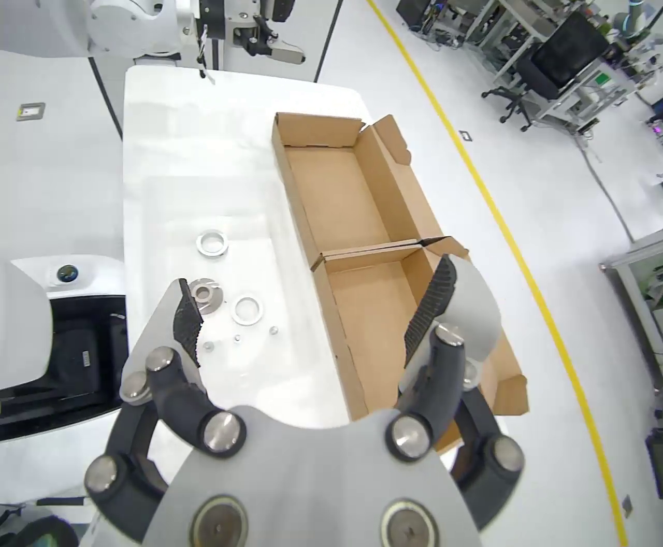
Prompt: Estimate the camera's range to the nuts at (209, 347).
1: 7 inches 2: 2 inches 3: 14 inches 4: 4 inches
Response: 3

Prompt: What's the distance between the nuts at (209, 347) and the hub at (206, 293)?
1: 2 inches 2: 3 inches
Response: 2

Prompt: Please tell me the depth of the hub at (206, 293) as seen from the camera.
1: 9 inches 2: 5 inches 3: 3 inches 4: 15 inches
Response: 4

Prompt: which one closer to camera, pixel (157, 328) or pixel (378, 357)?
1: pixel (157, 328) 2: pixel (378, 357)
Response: 1

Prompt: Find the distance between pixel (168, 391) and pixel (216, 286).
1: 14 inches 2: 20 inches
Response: 1

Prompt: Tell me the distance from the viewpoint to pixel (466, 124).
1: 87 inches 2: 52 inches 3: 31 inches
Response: 1

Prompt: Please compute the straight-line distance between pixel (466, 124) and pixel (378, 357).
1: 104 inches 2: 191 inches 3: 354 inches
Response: 1

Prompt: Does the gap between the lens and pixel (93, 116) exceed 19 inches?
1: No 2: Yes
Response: 2

